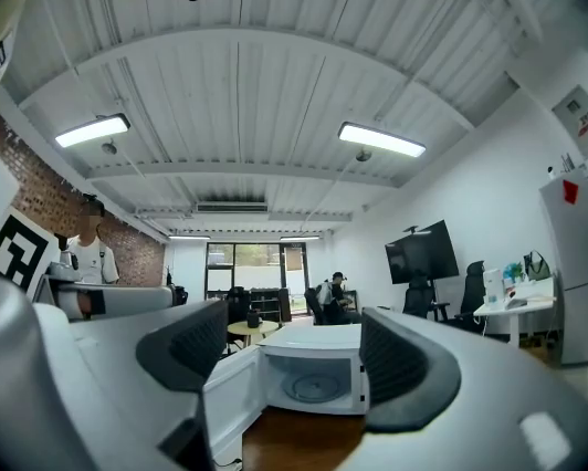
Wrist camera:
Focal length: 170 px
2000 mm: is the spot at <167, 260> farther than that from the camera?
Yes
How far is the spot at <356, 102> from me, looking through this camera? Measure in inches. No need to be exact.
I'd estimate 56 in.
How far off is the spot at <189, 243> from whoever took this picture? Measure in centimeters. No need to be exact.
It's roughly 436 cm from the lens.
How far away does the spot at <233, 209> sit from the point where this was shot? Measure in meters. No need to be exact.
It's 3.10 m away.
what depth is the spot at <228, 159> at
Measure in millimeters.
I'd estimate 2196 mm.
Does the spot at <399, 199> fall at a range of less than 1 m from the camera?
No
